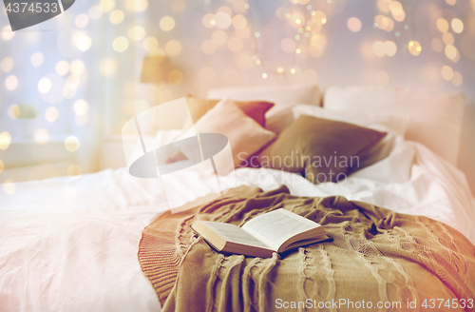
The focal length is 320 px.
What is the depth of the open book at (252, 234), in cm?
79.0
